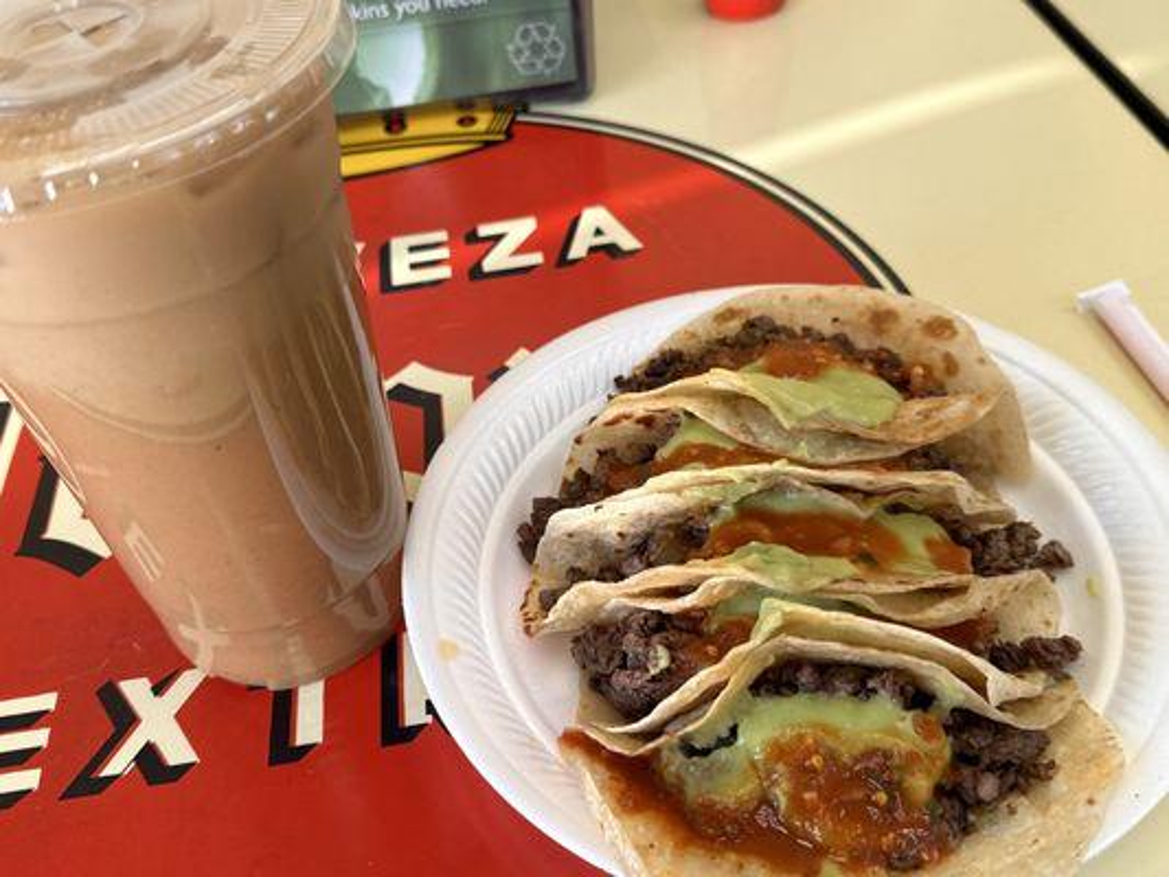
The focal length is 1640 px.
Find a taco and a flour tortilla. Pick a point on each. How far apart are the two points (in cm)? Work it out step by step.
Taco: at (795, 542), depth ≈ 43.3 cm
Flour tortilla: at (823, 593), depth ≈ 41.7 cm
Gap in the image plane ≈ 1.3 cm
Depth gap = 43.3 − 41.7 = 1.6 cm
Straight-line distance = √(gap in the image plane² + depth gap²) = √(1.3² + 1.6²) = 2.1 cm
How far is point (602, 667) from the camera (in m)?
0.434
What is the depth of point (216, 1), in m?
0.374
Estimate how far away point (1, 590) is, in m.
0.493
